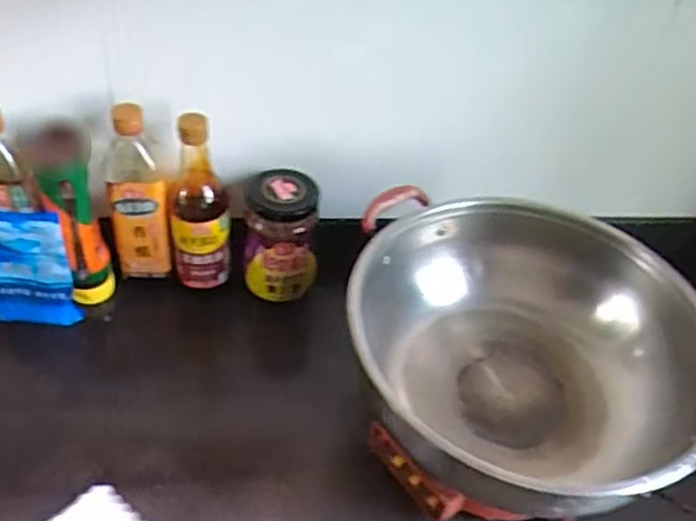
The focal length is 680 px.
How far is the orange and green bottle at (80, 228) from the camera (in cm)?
75.6
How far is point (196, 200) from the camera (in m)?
0.746
